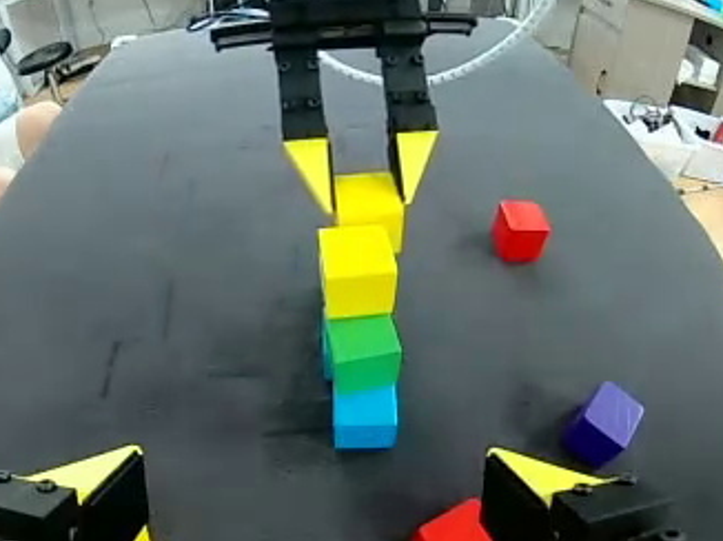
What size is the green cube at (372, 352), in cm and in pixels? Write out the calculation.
True size: about 3.1 cm
Edge pixels: (329, 357), (399, 350)
Size in pixels = sqrt((399 - 329)^2 + (357 - 350)^2) = 70 px
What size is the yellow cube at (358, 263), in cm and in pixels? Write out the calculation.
True size: about 3.9 cm
Edge pixels: (358, 227), (358, 315)
Size in pixels = 315 - 227 = 88 px
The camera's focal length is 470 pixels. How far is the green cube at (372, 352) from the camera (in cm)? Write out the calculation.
Distance = focal length * true size / size in pixels = 470 * 3.1 / 70 = 20.8 cm
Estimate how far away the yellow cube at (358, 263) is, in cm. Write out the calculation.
Distance = focal length * true size / size in pixels = 470 * 3.9 / 88 = 20.8 cm
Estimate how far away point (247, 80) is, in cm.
51.5
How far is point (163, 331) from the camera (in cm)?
28.5
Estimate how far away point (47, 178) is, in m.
0.414
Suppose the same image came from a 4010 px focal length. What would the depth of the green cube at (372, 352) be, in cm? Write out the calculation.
Distance = focal length * true size / size in pixels = 4010 * 3.1 / 70 = 177.6 cm
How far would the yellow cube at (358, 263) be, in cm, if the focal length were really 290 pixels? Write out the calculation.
Distance = focal length * true size / size in pixels = 290 * 3.9 / 88 = 12.9 cm
